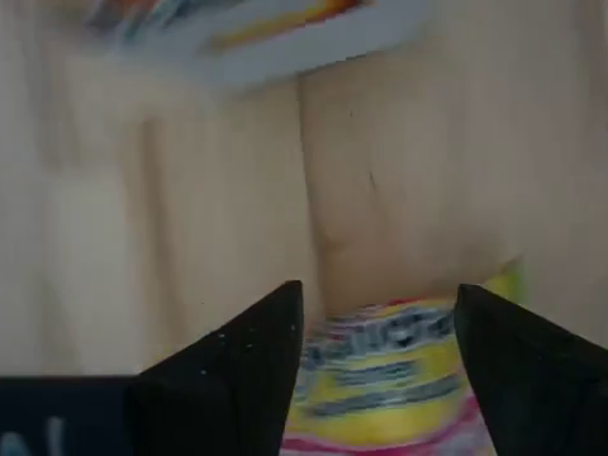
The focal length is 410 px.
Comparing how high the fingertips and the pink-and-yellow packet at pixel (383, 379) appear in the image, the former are higher.
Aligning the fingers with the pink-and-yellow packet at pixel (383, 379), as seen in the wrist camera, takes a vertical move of 0.058 metres down.
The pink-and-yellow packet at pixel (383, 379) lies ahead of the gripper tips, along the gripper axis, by 0.040 metres.
